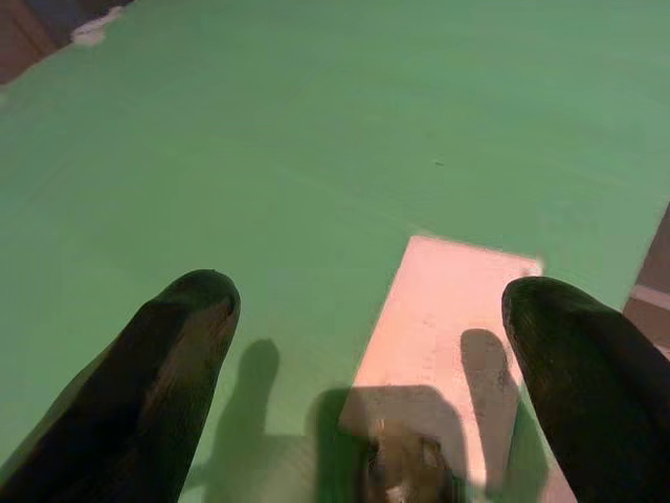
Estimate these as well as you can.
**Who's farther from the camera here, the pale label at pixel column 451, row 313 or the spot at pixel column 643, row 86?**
The spot at pixel column 643, row 86

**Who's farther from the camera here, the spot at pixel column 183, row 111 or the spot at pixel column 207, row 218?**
The spot at pixel column 183, row 111

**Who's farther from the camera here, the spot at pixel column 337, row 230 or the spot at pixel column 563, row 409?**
The spot at pixel column 337, row 230

